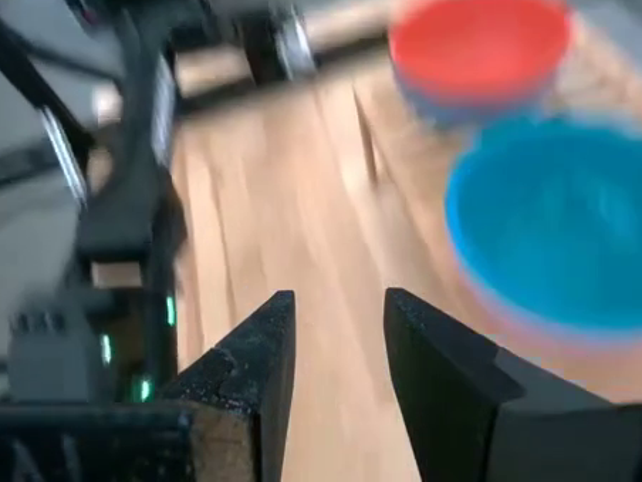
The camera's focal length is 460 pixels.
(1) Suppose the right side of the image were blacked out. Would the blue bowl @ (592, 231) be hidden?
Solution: yes
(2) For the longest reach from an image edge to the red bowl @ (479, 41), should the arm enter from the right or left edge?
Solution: left
